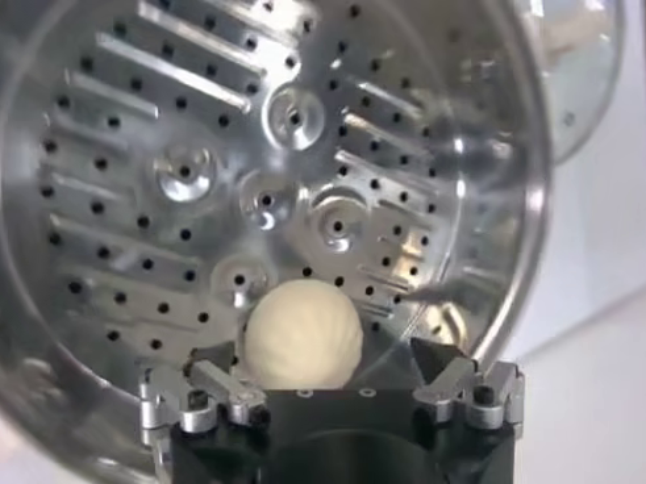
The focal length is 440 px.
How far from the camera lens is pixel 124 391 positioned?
0.26 m

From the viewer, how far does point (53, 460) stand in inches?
6.68

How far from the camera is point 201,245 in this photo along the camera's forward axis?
0.842 feet

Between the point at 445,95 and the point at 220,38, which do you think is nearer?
the point at 220,38

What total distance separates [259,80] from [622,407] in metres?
0.50

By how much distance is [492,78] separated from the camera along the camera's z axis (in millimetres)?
255

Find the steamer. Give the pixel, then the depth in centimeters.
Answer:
[80, 120], 22.0 centimeters

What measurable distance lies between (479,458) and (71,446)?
16.0 centimetres

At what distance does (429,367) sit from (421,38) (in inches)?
8.02

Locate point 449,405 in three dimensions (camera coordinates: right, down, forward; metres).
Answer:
(0.044, 0.057, 0.152)

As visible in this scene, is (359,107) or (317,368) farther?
(359,107)

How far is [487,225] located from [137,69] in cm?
22.7

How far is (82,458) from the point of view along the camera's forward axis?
0.17m

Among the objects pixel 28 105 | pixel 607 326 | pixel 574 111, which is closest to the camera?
pixel 28 105

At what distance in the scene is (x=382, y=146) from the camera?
0.29 m

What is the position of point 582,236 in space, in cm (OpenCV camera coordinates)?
(33.7, -0.7, 57.5)

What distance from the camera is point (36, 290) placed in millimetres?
226

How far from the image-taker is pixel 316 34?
0.26 m
